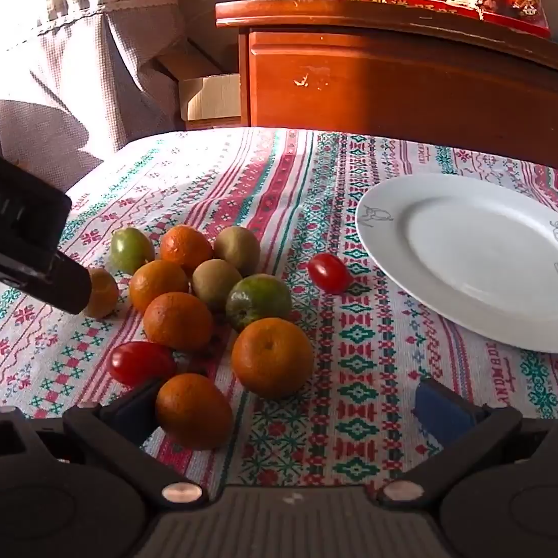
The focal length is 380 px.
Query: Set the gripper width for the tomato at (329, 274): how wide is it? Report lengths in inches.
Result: About 1.0in.
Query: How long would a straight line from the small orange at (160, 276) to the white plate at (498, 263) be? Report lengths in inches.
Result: approx 8.2in
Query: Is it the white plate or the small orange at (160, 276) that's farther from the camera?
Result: The more distant is the white plate.
